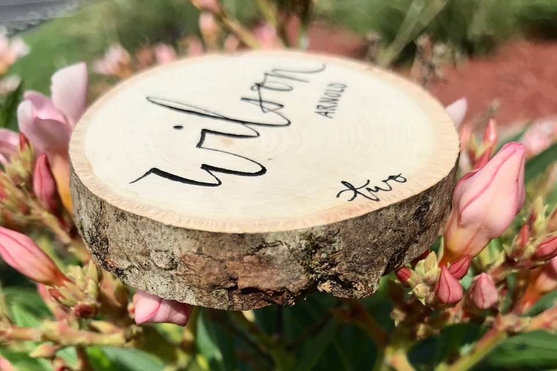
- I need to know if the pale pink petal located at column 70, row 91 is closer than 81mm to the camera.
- No.
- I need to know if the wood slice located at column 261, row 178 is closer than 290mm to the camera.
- Yes.
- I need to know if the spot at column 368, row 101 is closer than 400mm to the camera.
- Yes.
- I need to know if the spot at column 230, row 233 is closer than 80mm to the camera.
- No.
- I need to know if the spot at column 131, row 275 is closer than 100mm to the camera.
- No.
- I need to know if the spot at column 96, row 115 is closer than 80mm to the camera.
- No.
